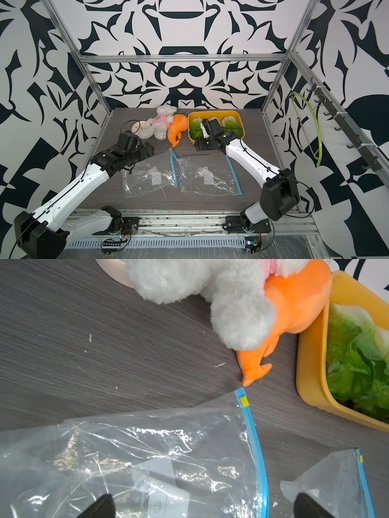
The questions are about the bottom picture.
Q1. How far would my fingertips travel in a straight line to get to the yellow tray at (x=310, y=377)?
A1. 30.4 centimetres

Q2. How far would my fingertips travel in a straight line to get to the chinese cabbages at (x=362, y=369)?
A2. 32.1 centimetres

